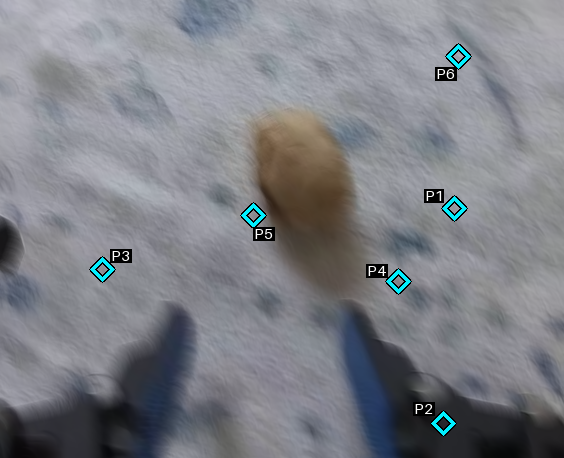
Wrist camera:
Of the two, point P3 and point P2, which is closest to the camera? Point P2
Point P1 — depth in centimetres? ~12.9cm
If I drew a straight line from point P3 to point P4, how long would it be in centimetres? ~10.4cm
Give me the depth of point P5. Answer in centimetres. ~13.3cm
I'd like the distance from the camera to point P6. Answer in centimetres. ~14.7cm
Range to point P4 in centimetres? ~12.4cm
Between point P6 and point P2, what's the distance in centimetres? ~15.0cm
